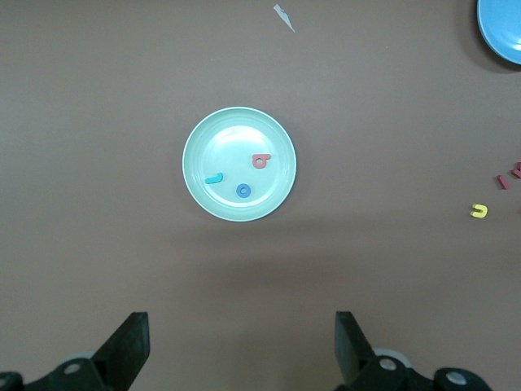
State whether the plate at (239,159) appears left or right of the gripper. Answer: left
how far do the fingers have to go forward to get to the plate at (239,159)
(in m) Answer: 0.411
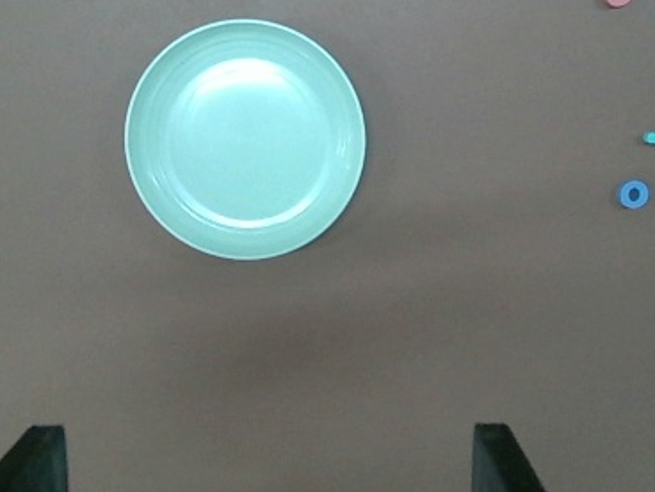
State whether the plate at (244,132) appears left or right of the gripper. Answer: left
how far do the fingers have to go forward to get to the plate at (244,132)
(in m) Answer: 0.429
